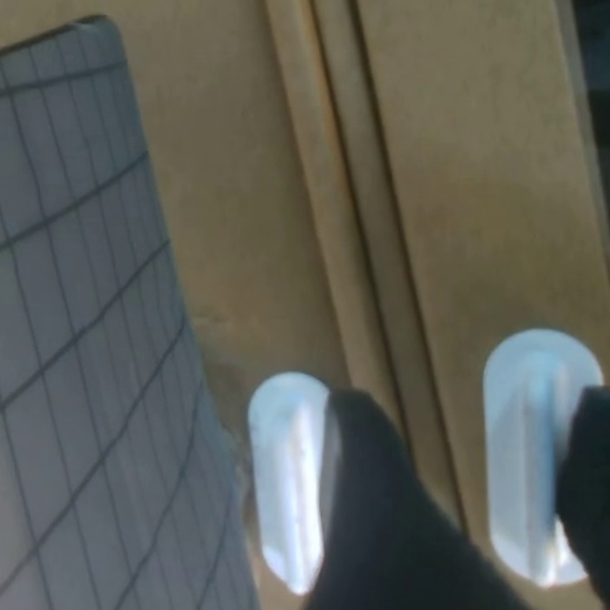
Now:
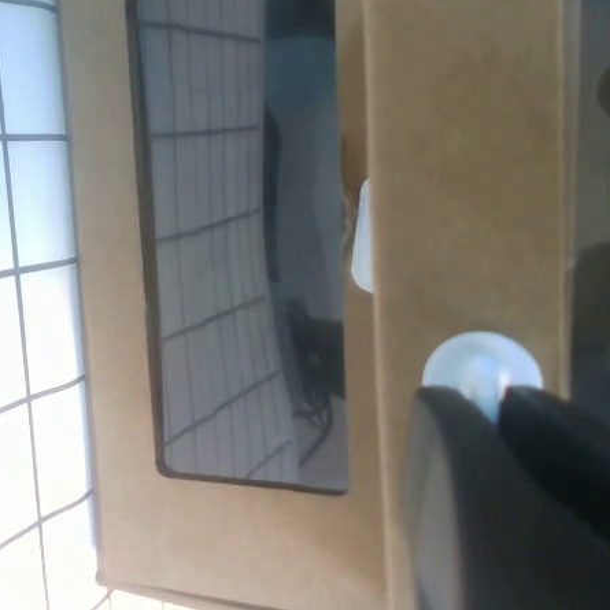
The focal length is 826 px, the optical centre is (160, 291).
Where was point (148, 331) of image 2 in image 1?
out of view
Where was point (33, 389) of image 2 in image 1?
out of view
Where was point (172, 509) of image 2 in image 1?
out of view
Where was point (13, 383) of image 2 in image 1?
out of view
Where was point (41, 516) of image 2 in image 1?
out of view
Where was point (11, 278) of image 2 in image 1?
out of view
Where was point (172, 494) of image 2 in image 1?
out of view
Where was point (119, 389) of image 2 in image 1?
out of view
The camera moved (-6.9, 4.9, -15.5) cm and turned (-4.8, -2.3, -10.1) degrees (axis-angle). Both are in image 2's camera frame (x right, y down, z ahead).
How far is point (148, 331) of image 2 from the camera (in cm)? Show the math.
Same point in image 1: out of view, so can't triangulate
Depth by eye ≈ 33.4 cm
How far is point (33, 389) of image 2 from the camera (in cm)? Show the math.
Same point in image 1: out of view, so can't triangulate
Depth by eye ≈ 33.5 cm
